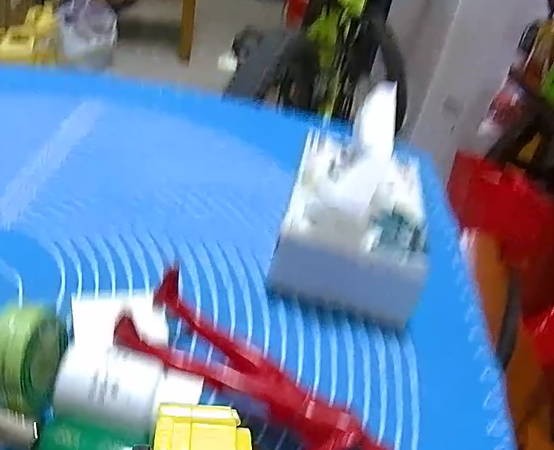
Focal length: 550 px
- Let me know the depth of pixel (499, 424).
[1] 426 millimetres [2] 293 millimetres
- [2] 293 millimetres
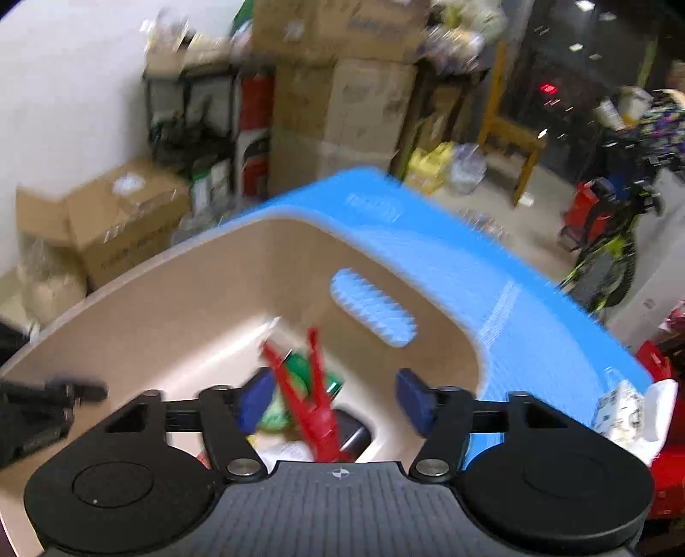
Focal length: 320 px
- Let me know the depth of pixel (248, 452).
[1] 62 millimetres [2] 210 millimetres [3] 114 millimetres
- [1] 62 millimetres
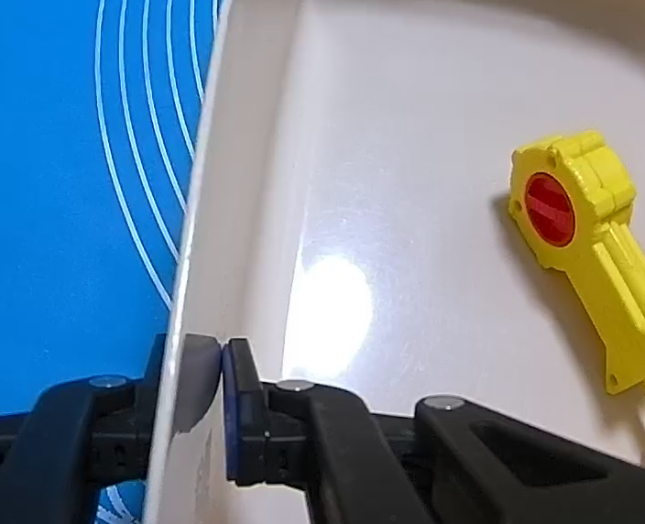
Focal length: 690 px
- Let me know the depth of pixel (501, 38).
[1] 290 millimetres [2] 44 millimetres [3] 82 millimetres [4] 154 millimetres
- [1] 290 millimetres
